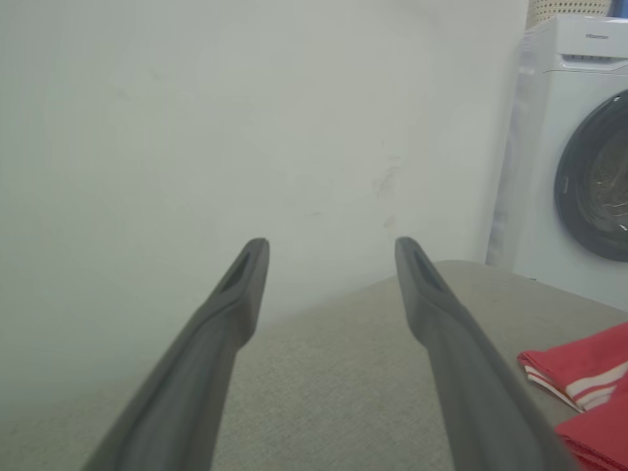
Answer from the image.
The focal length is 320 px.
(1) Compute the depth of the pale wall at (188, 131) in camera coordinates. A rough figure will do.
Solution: 46 centimeters
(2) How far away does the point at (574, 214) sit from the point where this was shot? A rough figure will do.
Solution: 88 centimeters
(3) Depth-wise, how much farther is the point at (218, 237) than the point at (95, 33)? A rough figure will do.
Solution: 14 centimeters
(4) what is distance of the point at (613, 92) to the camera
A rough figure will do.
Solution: 76 centimeters
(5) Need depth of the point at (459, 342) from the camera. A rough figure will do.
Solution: 7 centimeters
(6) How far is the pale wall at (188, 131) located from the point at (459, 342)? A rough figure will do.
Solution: 47 centimeters
